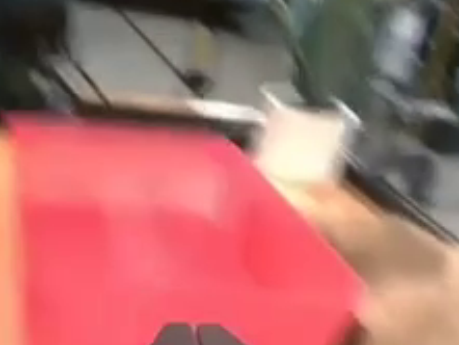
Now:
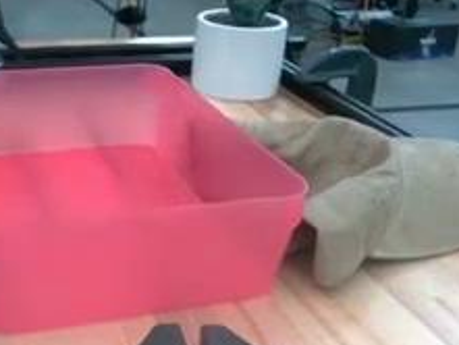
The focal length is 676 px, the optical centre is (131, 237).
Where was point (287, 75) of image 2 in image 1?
[350, 168]
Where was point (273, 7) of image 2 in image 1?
[339, 94]
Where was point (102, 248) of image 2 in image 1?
[155, 314]
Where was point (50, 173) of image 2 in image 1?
[107, 228]
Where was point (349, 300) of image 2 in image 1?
out of view
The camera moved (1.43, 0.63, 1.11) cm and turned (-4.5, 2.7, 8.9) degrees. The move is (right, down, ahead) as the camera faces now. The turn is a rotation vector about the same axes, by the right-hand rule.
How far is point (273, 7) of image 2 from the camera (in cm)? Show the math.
Same point in image 1: (339, 94)
Lens distortion: small
Without the rotation = (339, 94) rotated by (4.5, -2.7, -8.9) degrees = (280, 11)
Shift in x = 280 - 273 = 7 px, too small to triangulate
Estimated depth ≈ 70.7 cm
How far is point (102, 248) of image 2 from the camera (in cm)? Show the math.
Same point in image 1: (155, 314)
Lens distortion: small
Without the rotation = (155, 314) rotated by (4.5, -2.7, -8.9) degrees = (131, 259)
Shift in x = 131 - 102 = 29 px
Pixels from centre = 131 - 131 = 0 px
Depth = (focal length * move right - pixels from centre * move ahead) / shift = (676 * 1.43 - 0 * 1.11) / 29 = (966.68 - 0) / 29 = 966.68 / 29 = 33.3 cm
